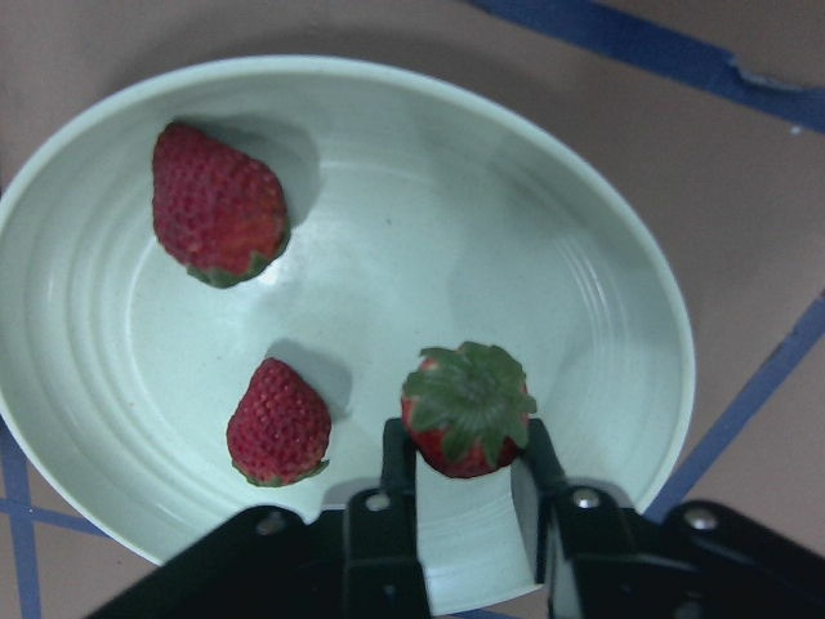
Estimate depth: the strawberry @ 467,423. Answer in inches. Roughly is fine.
5 in.
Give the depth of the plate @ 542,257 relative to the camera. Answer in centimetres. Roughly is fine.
16 cm.
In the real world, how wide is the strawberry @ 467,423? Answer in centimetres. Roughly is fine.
3 cm.
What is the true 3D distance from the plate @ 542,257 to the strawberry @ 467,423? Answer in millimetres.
52 mm.
